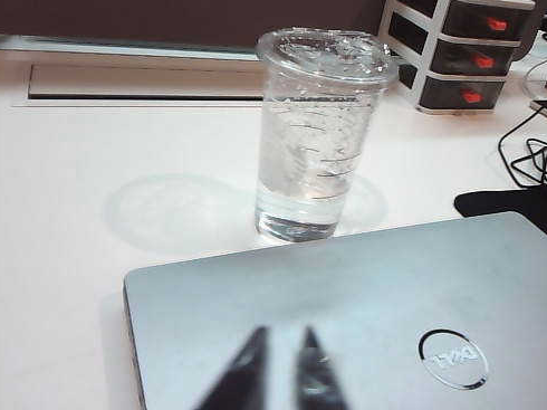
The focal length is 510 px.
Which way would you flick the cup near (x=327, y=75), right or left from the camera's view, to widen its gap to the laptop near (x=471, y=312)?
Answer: left
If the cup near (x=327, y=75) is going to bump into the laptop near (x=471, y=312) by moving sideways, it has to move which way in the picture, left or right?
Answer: right
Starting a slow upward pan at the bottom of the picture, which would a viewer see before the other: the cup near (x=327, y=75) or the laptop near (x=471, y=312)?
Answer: the laptop
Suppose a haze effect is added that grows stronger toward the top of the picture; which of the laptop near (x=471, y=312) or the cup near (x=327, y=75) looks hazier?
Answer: the cup
